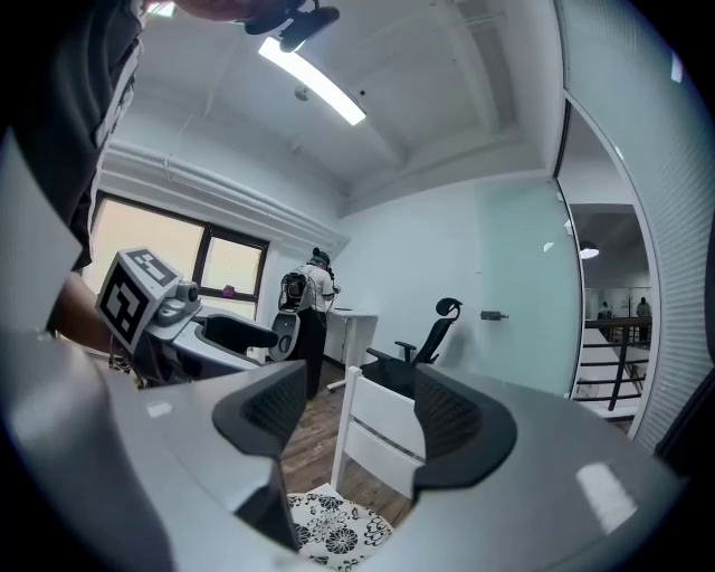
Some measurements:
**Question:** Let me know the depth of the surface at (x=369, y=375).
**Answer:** 4.6 feet.

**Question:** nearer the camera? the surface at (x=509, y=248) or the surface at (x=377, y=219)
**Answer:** The surface at (x=509, y=248).

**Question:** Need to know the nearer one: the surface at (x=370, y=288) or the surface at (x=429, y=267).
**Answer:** The surface at (x=429, y=267).

